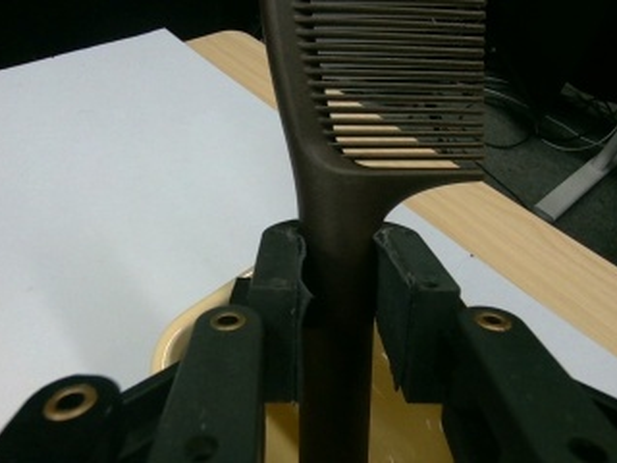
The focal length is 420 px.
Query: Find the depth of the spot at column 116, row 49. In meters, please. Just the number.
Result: 0.414
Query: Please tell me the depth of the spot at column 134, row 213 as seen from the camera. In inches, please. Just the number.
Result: 11.0
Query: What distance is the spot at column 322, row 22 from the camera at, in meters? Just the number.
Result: 0.089
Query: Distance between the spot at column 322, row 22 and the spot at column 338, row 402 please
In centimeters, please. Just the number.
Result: 8.2
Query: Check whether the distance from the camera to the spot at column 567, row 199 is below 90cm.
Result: no
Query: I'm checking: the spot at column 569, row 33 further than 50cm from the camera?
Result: yes
